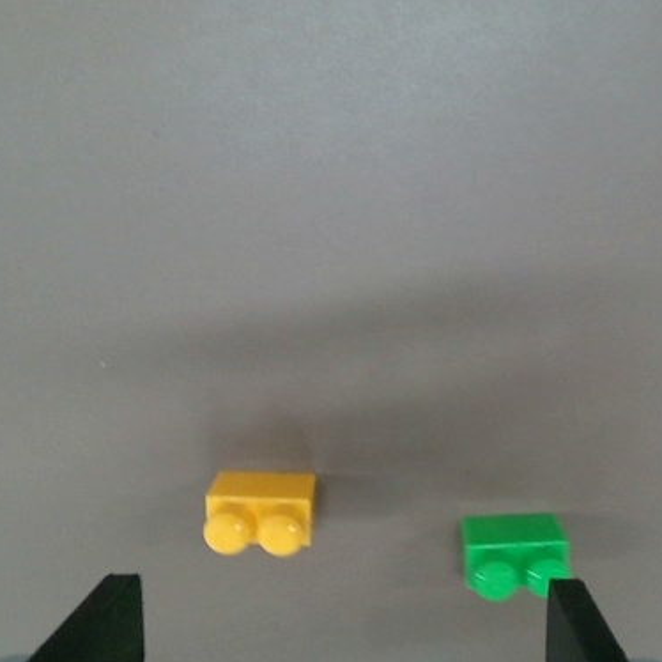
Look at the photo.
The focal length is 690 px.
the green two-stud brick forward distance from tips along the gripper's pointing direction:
249 millimetres
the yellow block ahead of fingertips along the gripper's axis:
236 millimetres
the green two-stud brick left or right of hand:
right
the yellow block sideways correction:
64 millimetres left
